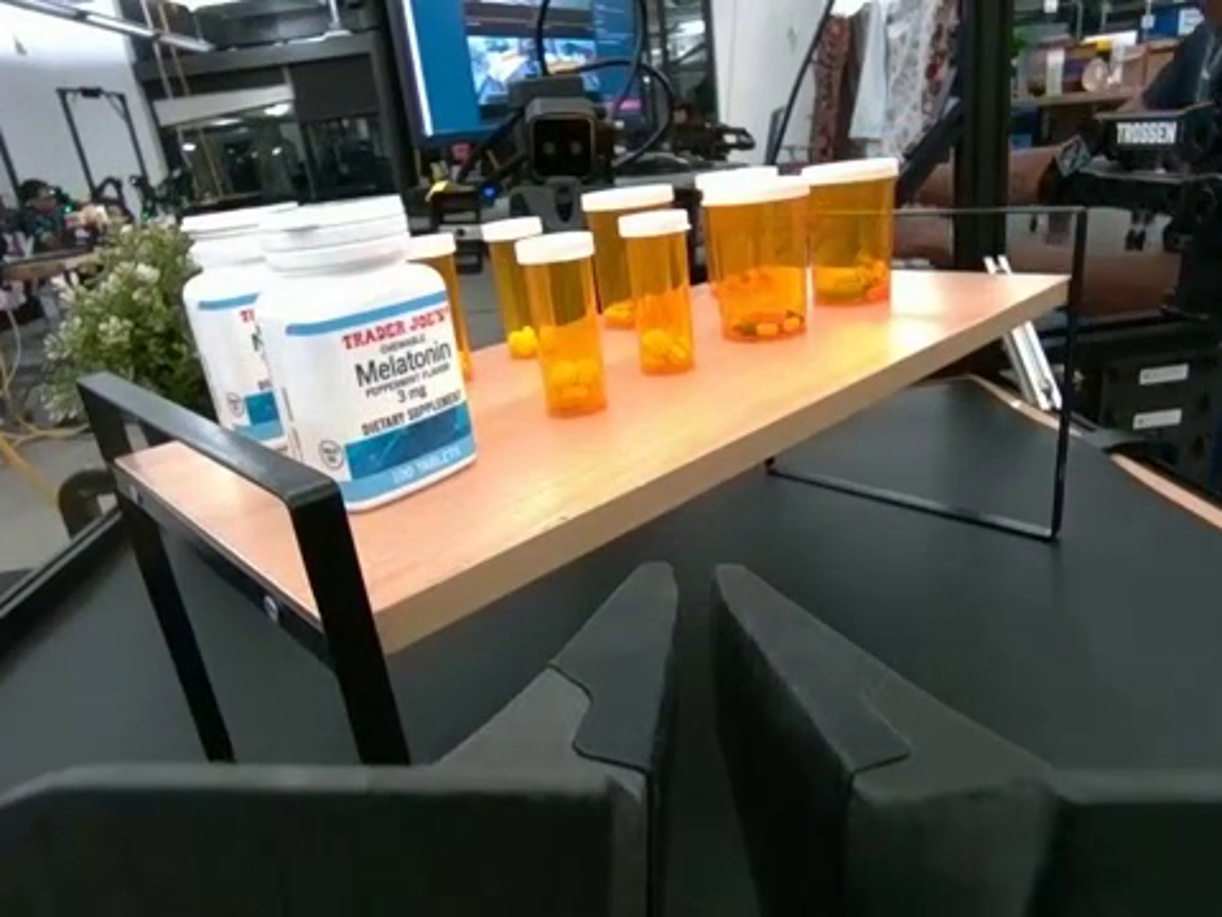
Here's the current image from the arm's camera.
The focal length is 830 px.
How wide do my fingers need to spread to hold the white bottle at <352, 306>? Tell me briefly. To grasp the white bottle at <352, 306>, the gripper must open about 5.1 centimetres.
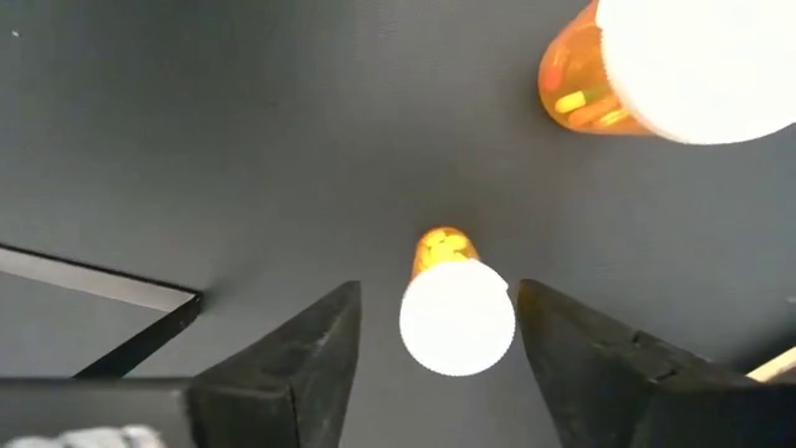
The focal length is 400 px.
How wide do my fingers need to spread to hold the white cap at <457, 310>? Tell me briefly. To grasp the white cap at <457, 310>, the gripper must open about 2.5 centimetres.
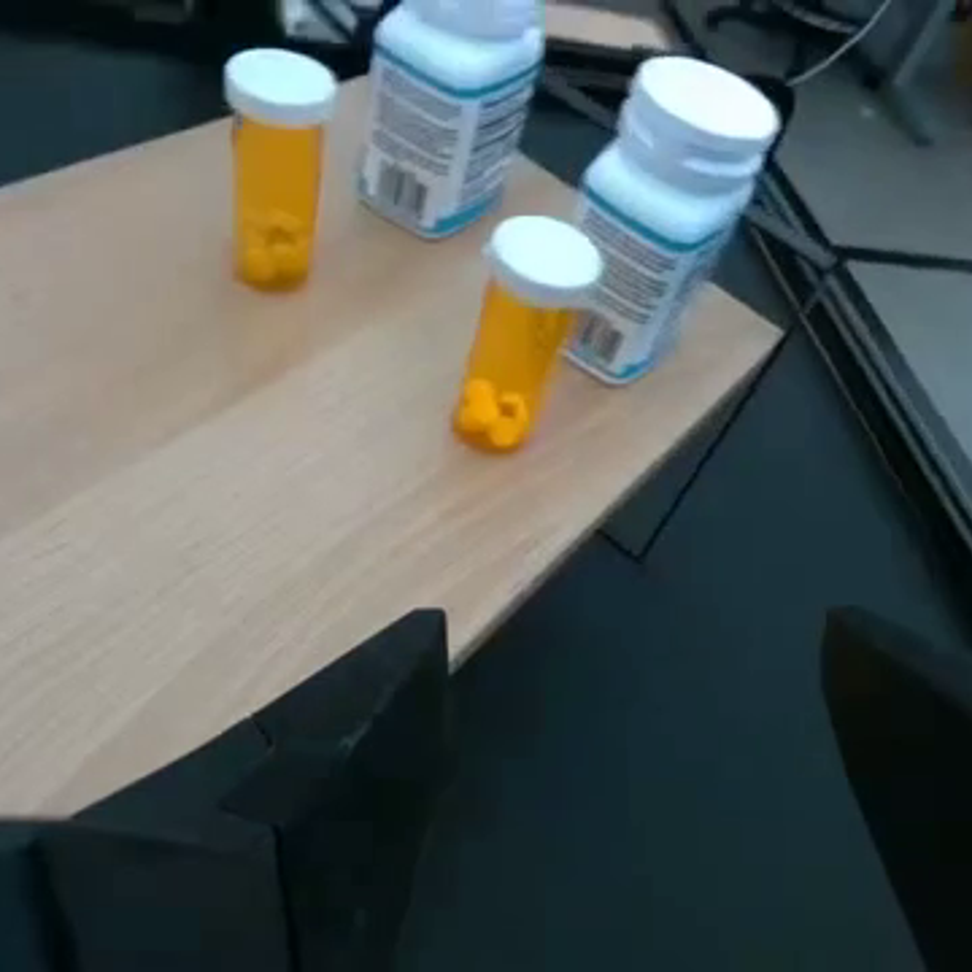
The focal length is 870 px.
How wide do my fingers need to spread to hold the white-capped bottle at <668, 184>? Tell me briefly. To grasp the white-capped bottle at <668, 184>, the gripper must open about 4.2 centimetres.
